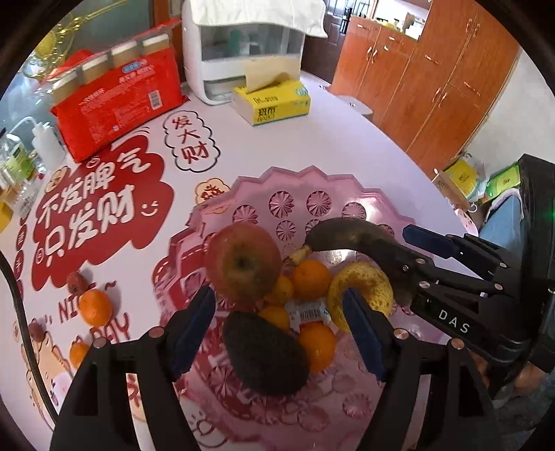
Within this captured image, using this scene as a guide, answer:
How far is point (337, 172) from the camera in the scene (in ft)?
1.066

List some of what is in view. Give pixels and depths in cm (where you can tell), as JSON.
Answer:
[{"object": "red snack pack", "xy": [118, 104], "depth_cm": 26.7}, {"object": "white appliance", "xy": [242, 45]}, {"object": "brown overripe banana", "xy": [350, 233], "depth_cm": 20.8}, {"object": "red apple", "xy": [242, 262], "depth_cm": 15.4}, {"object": "yellow tissue box", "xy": [274, 100], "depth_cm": 33.3}, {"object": "pink plastic fruit bowl", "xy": [305, 187], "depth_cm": 22.6}]

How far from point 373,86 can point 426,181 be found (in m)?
1.622

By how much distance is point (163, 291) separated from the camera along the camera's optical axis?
0.145 meters

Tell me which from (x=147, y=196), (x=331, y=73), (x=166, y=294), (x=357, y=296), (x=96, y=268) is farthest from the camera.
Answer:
(x=331, y=73)

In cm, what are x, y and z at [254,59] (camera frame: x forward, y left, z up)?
(29.4, 4.0, 32.4)

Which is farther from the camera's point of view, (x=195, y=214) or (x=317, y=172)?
(x=317, y=172)

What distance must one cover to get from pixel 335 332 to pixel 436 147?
1679 mm

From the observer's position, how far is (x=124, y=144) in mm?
316

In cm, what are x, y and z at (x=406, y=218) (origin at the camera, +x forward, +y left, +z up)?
(21.0, -14.7, 2.0)

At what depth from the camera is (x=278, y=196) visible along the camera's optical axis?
223 mm

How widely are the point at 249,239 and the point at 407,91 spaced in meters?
1.796

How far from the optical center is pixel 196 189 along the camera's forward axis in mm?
278

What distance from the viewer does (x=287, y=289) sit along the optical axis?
0.630 ft

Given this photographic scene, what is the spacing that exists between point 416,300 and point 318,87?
1.982 feet

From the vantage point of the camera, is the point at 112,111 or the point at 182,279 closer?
the point at 182,279

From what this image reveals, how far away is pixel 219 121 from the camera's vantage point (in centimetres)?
36.2

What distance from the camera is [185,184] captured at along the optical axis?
280 mm
